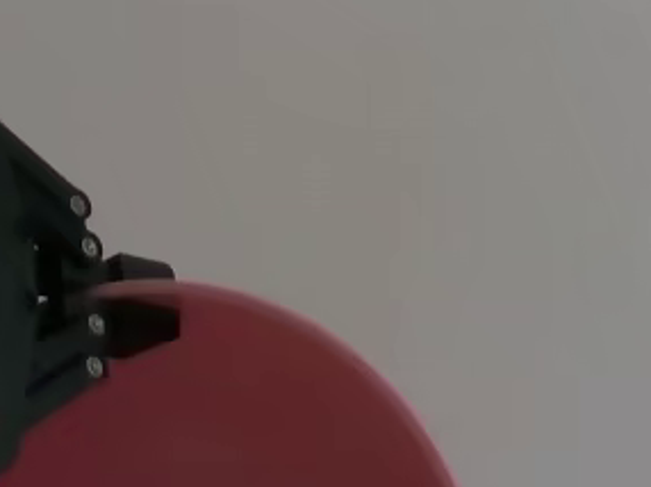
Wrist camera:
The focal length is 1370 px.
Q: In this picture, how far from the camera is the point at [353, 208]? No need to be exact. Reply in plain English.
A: From the viewpoint of this photo, the point at [353, 208] is 0.55 meters away.
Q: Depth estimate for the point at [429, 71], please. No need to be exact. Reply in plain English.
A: Along the camera's viewing axis, the point at [429, 71] is 0.57 meters out.
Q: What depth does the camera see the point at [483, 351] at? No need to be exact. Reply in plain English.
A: Seen from the camera, the point at [483, 351] lies at a depth of 0.53 meters.
